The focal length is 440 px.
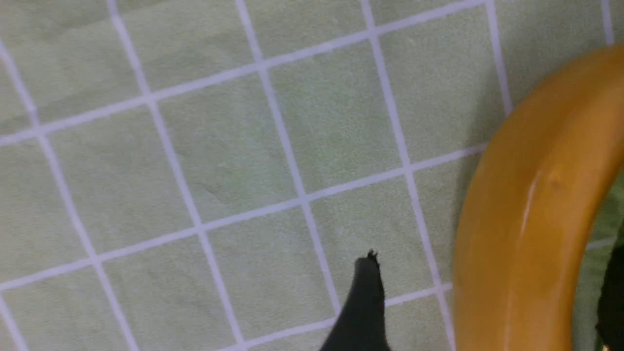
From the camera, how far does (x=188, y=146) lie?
156 mm

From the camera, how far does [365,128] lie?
15.7cm

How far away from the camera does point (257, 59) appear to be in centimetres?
15.0

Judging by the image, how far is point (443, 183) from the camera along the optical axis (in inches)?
6.41

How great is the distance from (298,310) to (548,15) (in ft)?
0.454

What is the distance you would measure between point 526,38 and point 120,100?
14.1 centimetres

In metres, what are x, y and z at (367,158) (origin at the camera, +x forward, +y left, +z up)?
(0.159, -0.017, 0.009)

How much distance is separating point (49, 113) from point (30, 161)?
18 millimetres

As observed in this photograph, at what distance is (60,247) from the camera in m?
0.162

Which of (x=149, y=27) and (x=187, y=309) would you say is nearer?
(x=149, y=27)

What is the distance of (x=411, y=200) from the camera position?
0.536 ft

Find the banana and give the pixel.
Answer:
[526, 220]

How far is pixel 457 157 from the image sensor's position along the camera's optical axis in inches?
6.34

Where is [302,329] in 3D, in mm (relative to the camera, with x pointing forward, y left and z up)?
(172, 7, -57)

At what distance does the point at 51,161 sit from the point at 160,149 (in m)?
0.038

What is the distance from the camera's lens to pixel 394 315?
17.2cm
